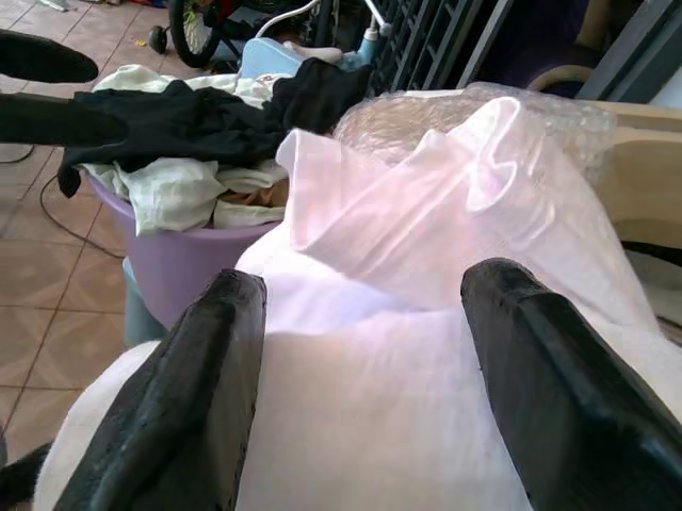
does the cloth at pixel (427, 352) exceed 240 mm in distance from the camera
no

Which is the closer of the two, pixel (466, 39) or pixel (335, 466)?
Pixel (335, 466), I think.

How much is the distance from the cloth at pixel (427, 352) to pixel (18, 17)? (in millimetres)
Just about 2177 mm.

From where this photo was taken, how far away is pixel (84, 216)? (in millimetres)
It's roughly 1098 mm from the lens.

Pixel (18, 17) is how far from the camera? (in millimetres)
Maybe 1639 mm.

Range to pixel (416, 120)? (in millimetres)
Somewhere near 238 mm.

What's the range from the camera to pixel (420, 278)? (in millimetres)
Close to 119 mm.

